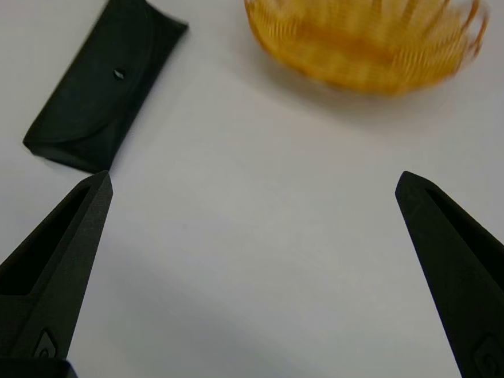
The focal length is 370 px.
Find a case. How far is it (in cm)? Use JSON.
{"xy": [103, 87], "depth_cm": 31.7}
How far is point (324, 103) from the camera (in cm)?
32.7
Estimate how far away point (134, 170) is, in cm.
32.4
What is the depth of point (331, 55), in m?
0.304
